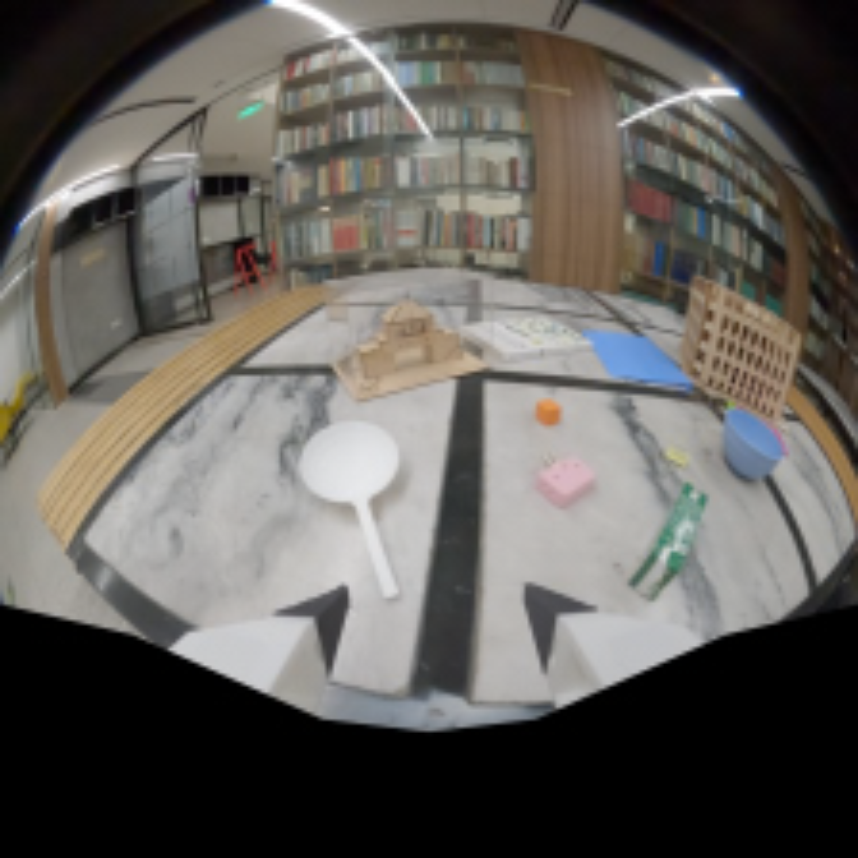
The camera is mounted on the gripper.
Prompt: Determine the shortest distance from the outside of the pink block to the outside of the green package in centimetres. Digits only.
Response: 10.9

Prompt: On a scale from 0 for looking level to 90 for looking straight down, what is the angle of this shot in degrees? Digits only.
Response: 34

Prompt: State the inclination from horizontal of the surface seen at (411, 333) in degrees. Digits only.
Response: 90

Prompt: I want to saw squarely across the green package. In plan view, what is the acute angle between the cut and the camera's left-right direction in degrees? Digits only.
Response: 53

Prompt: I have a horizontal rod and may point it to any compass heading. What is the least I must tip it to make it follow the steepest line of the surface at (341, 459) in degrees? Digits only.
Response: 18

